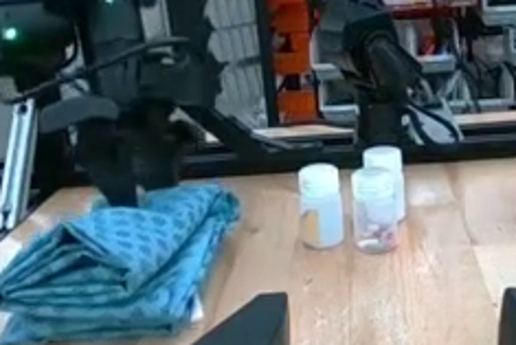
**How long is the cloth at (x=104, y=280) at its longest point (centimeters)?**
14.6 cm

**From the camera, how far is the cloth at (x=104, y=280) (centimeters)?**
46.5 cm

